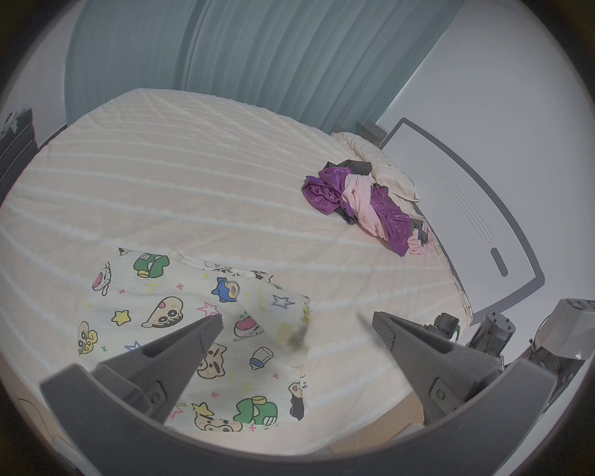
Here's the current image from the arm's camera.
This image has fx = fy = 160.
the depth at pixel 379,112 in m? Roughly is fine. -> 1.25
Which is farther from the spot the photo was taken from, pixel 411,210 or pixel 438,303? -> pixel 411,210
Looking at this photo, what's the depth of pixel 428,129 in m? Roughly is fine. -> 0.83
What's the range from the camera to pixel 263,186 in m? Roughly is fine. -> 0.40
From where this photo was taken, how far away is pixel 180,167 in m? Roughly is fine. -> 0.32
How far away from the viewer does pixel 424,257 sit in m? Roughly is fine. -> 0.60
